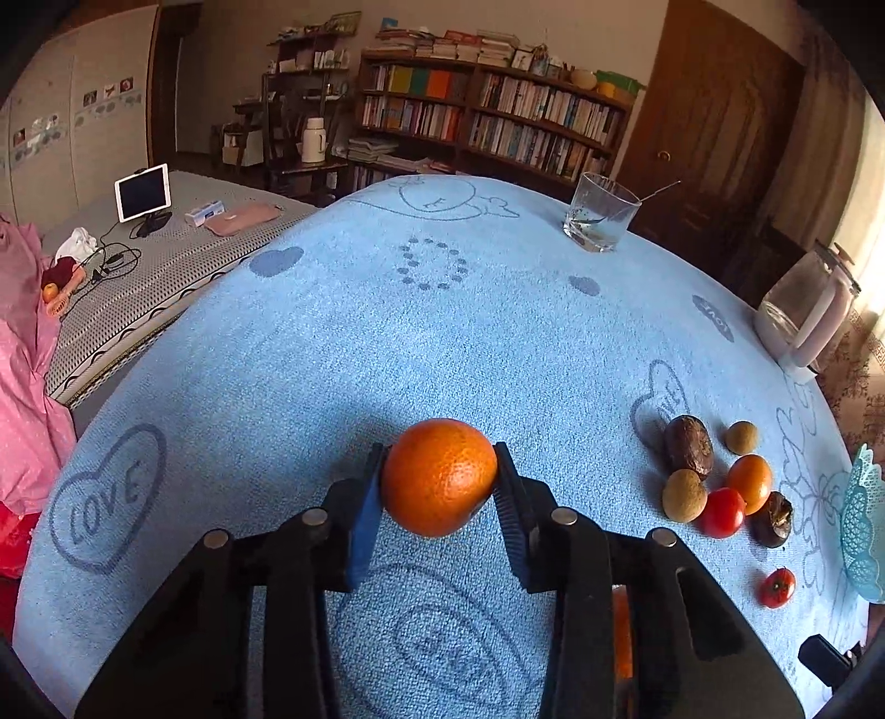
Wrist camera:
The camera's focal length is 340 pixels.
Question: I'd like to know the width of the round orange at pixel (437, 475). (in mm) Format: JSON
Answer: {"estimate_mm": 32}

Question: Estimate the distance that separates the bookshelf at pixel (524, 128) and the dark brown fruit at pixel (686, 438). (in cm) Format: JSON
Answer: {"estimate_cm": 186.5}

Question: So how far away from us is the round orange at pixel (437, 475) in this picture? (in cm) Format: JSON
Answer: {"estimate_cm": 9.1}

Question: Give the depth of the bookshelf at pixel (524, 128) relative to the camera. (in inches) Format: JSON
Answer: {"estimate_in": 57.1}

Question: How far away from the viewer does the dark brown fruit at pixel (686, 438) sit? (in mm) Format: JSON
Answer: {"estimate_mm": 146}

